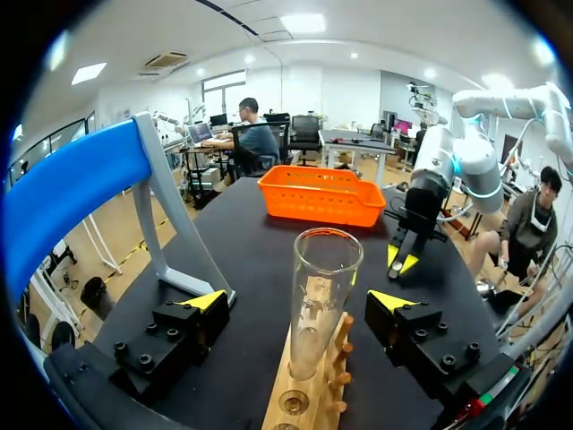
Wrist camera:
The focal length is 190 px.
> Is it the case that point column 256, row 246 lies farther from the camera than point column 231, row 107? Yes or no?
no
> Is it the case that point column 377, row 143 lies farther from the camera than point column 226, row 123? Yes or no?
no
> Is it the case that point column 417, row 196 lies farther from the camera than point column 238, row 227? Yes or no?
no
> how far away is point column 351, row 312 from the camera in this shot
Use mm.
248 millimetres
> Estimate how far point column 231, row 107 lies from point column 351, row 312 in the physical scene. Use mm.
6223 millimetres
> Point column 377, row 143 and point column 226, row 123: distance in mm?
4833 millimetres
